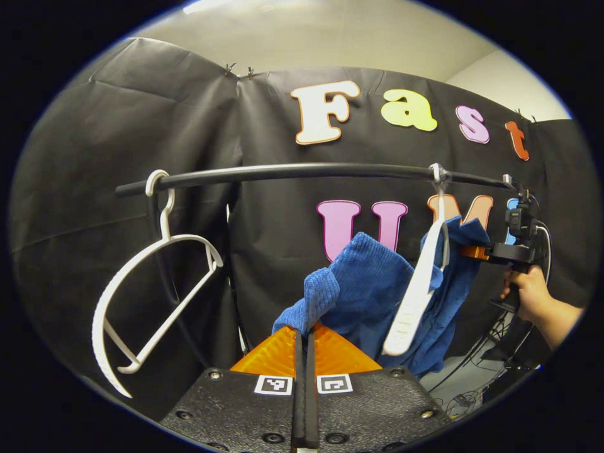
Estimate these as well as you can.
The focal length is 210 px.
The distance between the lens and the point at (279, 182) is 71.7 cm.
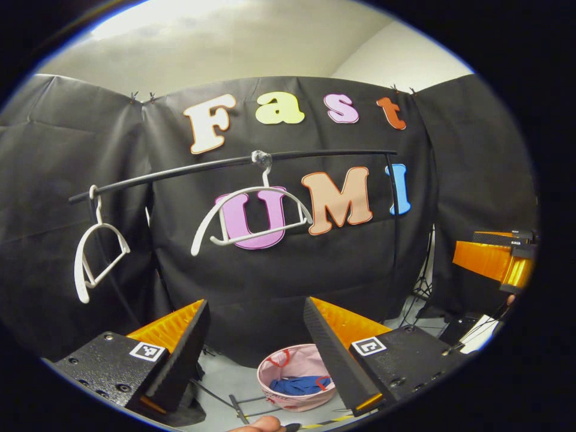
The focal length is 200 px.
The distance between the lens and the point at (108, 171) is 48.8 cm.
